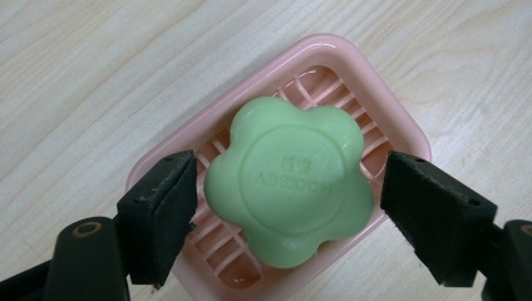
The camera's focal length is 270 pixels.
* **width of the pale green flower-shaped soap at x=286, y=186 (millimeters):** 61
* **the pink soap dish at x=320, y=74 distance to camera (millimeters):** 138
